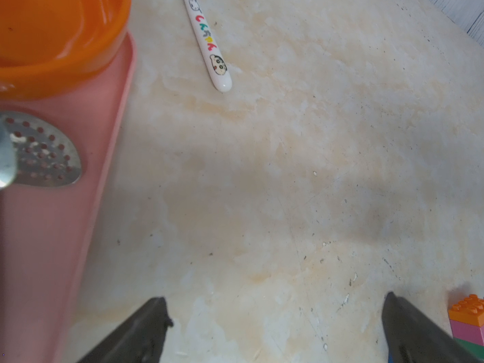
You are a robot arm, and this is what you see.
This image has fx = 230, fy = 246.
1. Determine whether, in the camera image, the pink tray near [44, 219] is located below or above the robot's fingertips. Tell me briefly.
The pink tray near [44, 219] appears above the robot's fingertips in the camera image.
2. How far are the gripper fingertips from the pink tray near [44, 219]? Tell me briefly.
My estimate: 12.9 centimetres.
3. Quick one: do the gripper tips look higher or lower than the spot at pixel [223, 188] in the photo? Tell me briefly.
The gripper tips are lower in the photo.
